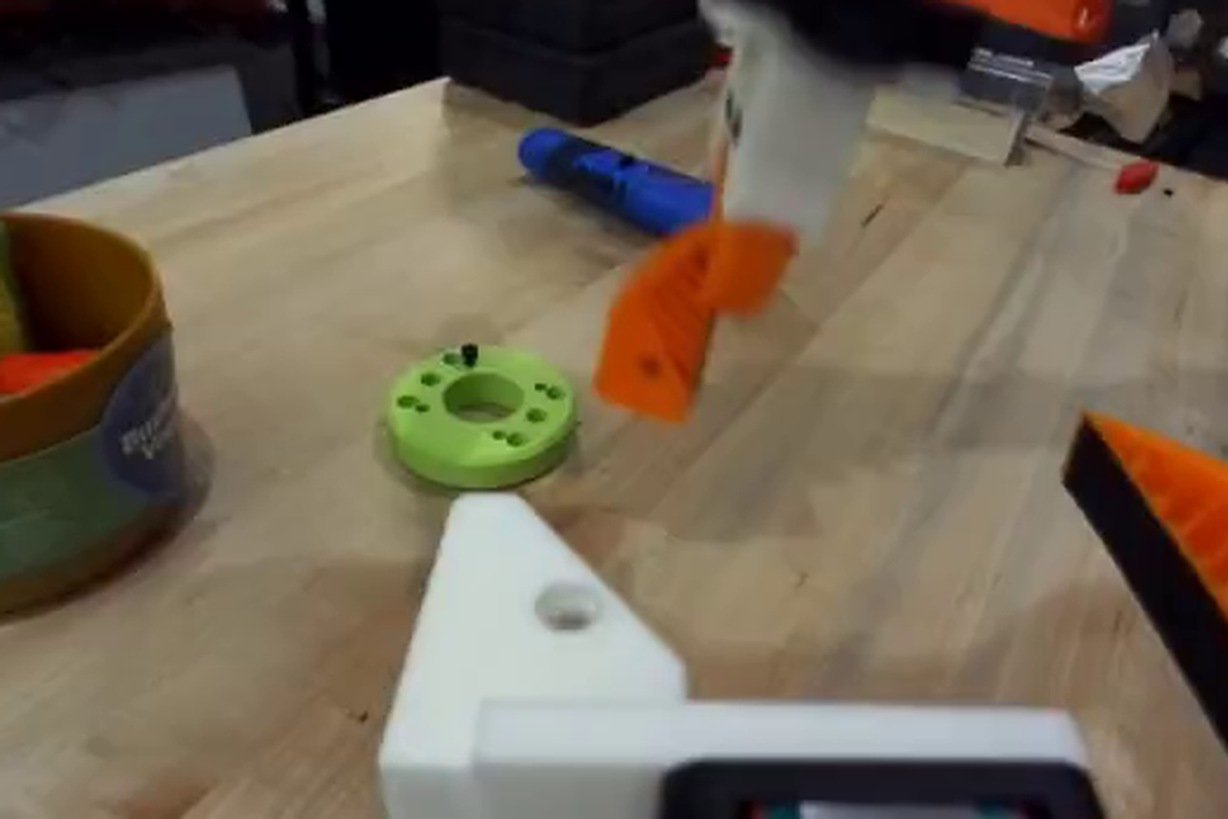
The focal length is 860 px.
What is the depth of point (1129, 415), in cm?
50.4
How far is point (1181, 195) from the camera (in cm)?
79.3
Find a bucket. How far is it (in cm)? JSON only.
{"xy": [57, 472], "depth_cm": 28.4}
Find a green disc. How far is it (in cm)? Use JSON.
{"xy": [483, 401], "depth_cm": 43.3}
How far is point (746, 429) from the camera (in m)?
0.450
